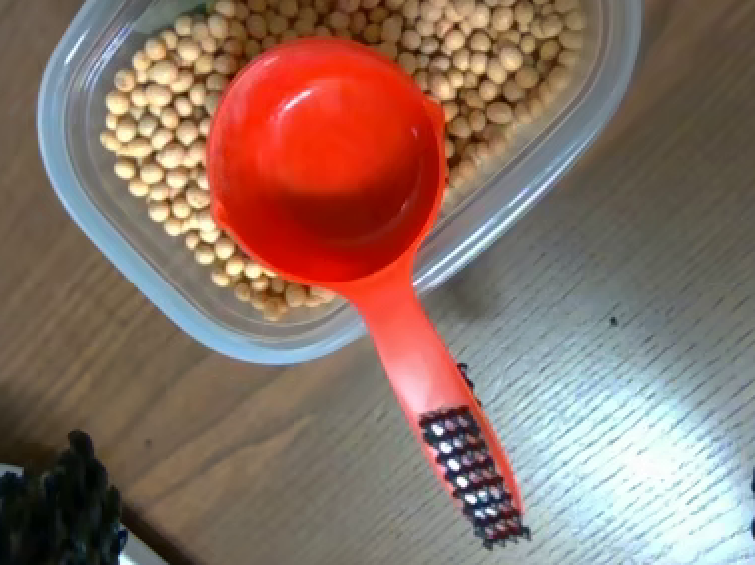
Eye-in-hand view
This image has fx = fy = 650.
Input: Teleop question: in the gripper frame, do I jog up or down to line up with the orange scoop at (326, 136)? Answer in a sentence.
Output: To aim directly at the orange scoop at (326, 136), the end effector must shift, in its own frame, up.
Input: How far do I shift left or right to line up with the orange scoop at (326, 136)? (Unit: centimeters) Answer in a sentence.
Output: The arm's lateral step to align the jaws with the orange scoop at (326, 136) is 2.6 centimeters left.
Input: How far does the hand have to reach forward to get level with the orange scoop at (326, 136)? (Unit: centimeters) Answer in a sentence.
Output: Counting only the direction the gripper points, the orange scoop at (326, 136) is ahead of the jaw tips by 11.0 centimeters.
